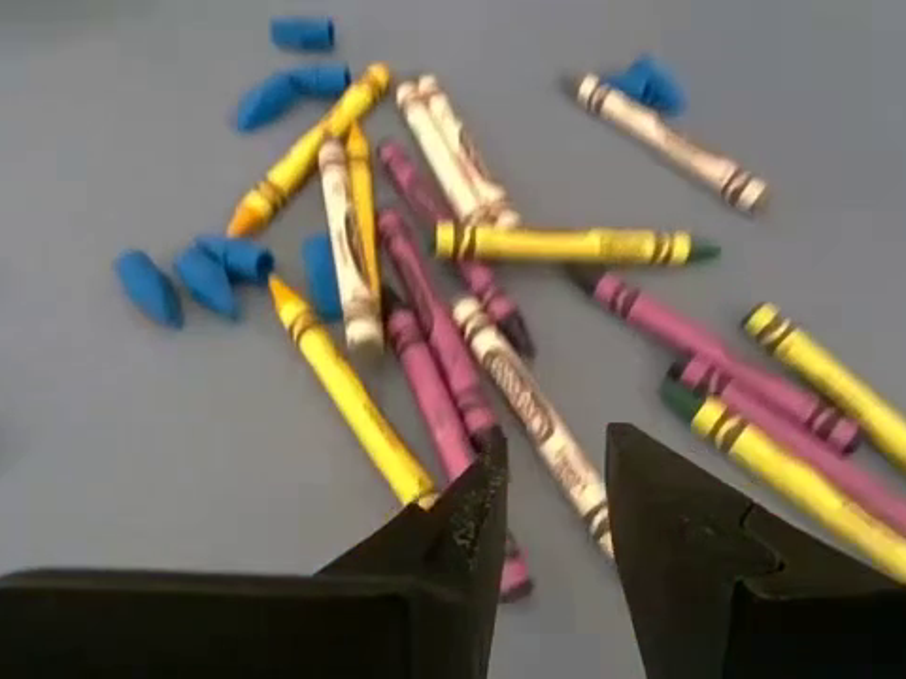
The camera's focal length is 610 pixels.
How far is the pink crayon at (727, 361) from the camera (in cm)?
16.1
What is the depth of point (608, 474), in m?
0.101
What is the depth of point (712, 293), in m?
0.184
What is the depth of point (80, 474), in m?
0.148
